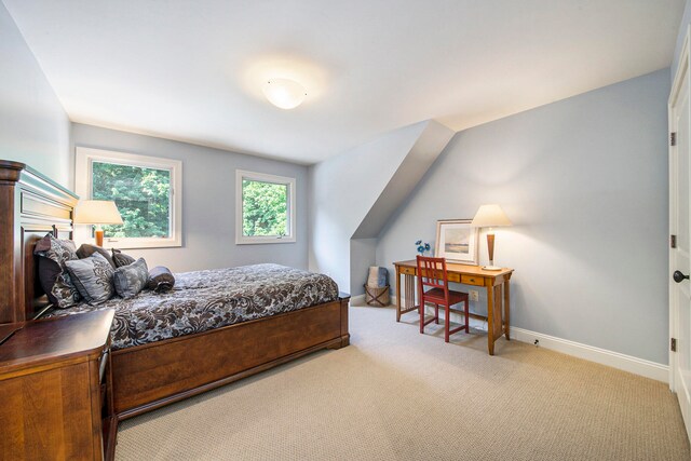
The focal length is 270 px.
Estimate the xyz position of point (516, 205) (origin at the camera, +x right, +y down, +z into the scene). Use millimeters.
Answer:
(1825, -265, 2916)

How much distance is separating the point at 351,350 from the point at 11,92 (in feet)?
10.1

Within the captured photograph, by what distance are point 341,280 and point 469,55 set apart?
3340 mm

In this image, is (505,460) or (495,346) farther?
(495,346)

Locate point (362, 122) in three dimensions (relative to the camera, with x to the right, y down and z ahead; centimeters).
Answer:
(19, -124, 314)

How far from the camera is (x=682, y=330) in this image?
1.75 meters

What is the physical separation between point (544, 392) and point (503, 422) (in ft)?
1.81

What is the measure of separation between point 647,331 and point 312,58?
3362mm

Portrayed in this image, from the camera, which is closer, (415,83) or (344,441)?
(344,441)

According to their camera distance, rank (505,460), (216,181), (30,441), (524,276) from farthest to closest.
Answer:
1. (216,181)
2. (524,276)
3. (505,460)
4. (30,441)

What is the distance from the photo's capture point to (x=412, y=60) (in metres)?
2.02

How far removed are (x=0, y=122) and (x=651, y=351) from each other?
4680mm

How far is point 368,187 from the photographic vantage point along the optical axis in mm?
3857

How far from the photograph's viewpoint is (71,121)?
9.87 ft

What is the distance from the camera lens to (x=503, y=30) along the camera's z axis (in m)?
1.71

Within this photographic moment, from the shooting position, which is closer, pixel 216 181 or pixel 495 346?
pixel 495 346

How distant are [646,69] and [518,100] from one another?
2.76 feet

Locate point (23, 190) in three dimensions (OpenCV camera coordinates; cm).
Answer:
(-168, -21, 142)

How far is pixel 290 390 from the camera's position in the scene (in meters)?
2.03

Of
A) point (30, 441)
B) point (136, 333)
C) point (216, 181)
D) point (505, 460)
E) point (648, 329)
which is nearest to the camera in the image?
point (30, 441)

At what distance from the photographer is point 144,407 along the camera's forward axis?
1727 millimetres

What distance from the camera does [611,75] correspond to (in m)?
2.21

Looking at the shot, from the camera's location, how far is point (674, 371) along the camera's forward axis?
1927 millimetres
